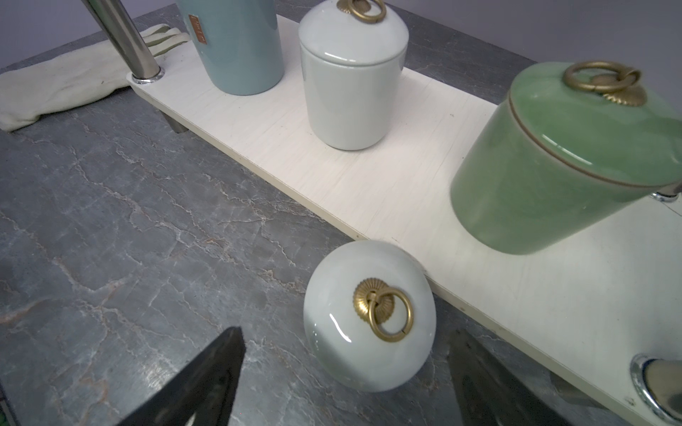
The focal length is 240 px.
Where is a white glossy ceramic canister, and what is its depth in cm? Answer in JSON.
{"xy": [351, 50], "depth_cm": 14.5}
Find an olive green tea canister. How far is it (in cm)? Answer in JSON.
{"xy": [576, 148], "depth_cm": 10.3}
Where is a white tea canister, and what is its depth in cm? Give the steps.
Pixel: (368, 305)
Opposite edges: (303, 316), (435, 316)
Apparent size = 435 − 303 = 132 px
Actual size ≈ 7.3 cm
Depth = focal length × actual size / apparent size = 240 × 7.3 / 132 = 13.3 cm
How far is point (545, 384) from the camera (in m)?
0.187
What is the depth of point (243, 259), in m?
0.227
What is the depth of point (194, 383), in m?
0.068
